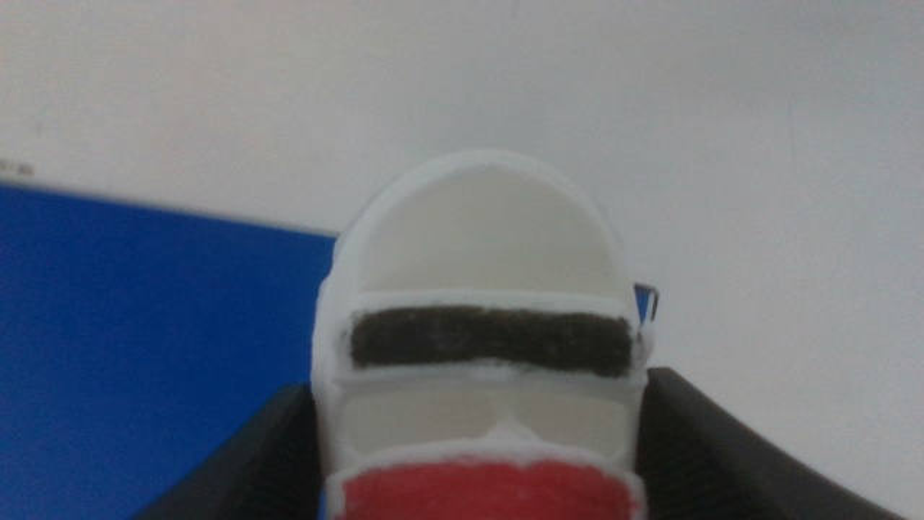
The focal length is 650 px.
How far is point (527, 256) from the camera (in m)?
0.097
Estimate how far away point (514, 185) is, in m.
0.104
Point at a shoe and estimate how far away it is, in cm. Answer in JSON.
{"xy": [484, 360], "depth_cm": 8.7}
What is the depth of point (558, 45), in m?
0.226
